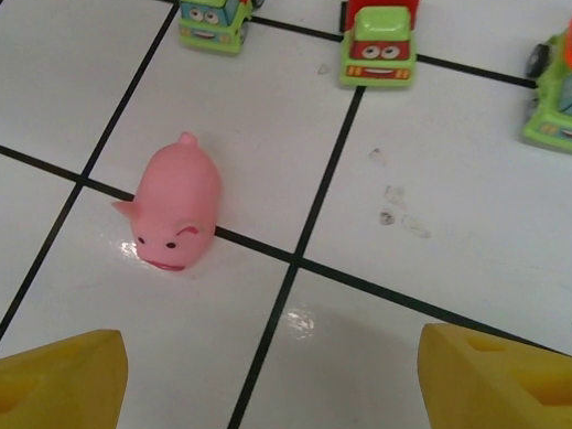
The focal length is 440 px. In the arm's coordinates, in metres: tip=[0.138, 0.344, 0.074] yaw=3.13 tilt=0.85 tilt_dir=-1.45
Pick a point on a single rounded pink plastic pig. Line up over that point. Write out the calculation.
Single rounded pink plastic pig: at (175, 206)
Going straight down, the gripper lands at: (298, 356)
Offset right in the image ≈ -0.039 m
Offset up in the image ≈ 0.050 m
Image right, in the arm's axes = (cos(yaw), sin(yaw)) = (cos(3.13), sin(3.13)) = (-1.000, 0.012)
Image up, in the arm's axes = (-sin(yaw), cos(yaw)) = (-0.012, -1.000)
Move = offset right × image right + offset up × image up = -0.039 × (-1.000, 0.012) + 0.050 × (-0.012, -1.000) = (0.038, -0.050) m
Target = tip + move = (0.138, 0.344) + (0.038, -0.050) = (0.176, 0.294) m
Distance to move = √(0.038² + (-0.050)²) = 0.063 m
Already lined up (within 0.02 m)? 0.063 ≥ 0.02, so no
